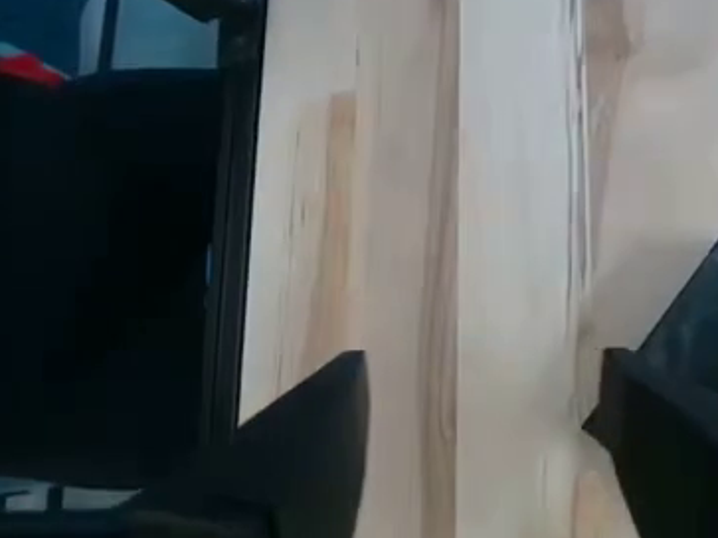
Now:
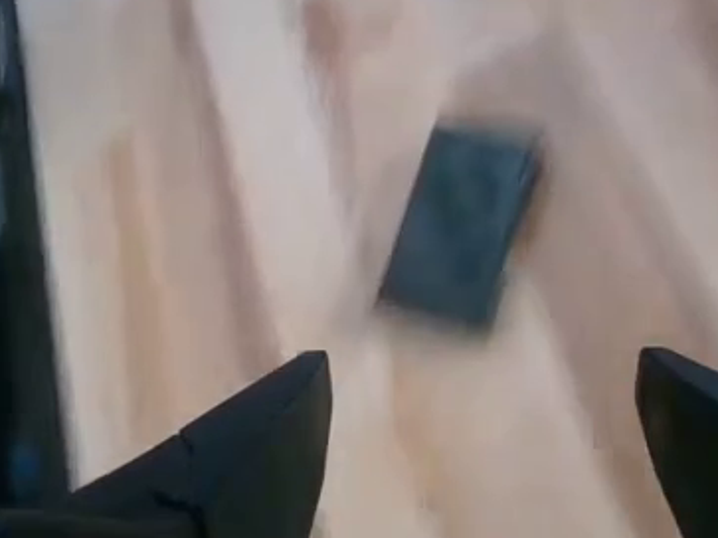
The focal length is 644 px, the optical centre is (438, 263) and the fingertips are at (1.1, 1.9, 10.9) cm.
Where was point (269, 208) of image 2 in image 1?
[489, 239]
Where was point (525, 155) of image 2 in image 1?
out of view
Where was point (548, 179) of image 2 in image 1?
out of view
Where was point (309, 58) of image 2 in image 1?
[581, 65]
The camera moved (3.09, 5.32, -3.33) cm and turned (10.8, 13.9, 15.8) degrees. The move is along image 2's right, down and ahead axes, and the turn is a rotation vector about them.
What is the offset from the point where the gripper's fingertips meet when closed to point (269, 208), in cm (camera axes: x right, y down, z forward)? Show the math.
In image 1: (489, 239)
Lens distortion: small
Without the rotation = (489, 239) rotated by (-10.8, -13.9, -15.8) degrees = (341, 369)
Parallax in y = 369 - 208 = 161 px
Pixels from centre = 369 - 263 = 106 px
Depth = (focal length × move down - pixels from centre × move ahead) / parallax = (644 × 5.32 - 106 × (-3.33)) / 161 = (3426.08 - (-352.98)) / 161 = 3779.06 / 161 = 23.5 cm
Right of the camera = (x - centre x) × depth / focal length = (269 - 438) × 23.5 / 644 = -6.2 cm
Down from the camera = (y - centre y) × depth / focal length = (208 - 263) × 23.5 / 644 = -2.0 cm
From the fingertips = (right, down, depth) - fingertips = (-6.2, -2.0, 23.5) - (1.1, 1.9, 10.9) = (-7.3, -3.9, 12.6) cm
Between the fingers? no
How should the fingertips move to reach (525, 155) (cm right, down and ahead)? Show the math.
In image 1: out of view, so can't triangulate
Depth ≈ 18.8 cm
Right of the camera = (x - centre x) × depth / focal length = (525 - 438) × 18.8 / 644 = 2.5 cm
Down from the camera = (y - centre y) × depth / focal length = (155 - 263) × 18.8 / 644 = -3.2 cm
From the fingertips = (right, down, depth) - fingertips = (2.5, -3.2, 18.8) - (1.1, 1.9, 10.9) = (1.4, -5.1, 7.9) cm
Between the fingers? no
